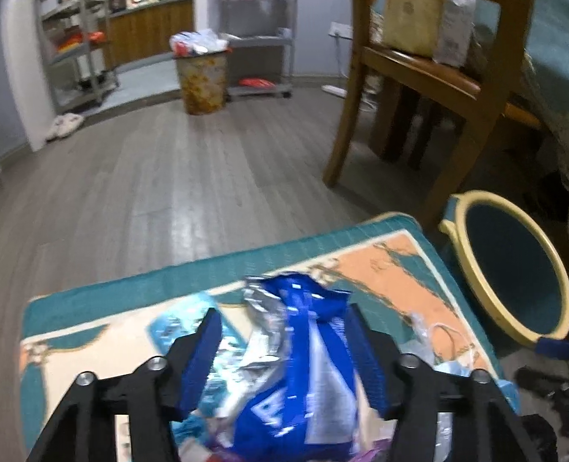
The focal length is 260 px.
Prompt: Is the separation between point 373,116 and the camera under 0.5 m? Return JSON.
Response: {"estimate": false}

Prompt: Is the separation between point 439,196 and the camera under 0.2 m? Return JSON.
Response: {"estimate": false}

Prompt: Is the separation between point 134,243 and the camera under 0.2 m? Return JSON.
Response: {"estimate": false}

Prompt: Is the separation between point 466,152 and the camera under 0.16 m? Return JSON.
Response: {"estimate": false}

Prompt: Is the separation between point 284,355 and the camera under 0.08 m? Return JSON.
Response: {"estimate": false}

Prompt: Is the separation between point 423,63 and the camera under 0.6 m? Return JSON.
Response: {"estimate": true}

